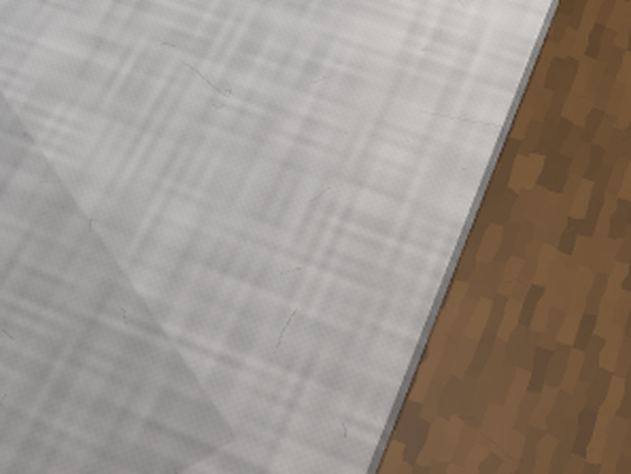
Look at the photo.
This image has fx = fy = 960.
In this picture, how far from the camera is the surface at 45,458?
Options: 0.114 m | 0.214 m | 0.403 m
0.214 m
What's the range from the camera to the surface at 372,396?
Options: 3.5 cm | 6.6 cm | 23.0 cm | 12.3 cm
23.0 cm
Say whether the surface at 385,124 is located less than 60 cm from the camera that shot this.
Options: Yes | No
Yes
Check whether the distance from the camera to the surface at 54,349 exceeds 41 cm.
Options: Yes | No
No
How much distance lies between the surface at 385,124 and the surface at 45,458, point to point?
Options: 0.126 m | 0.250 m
0.126 m
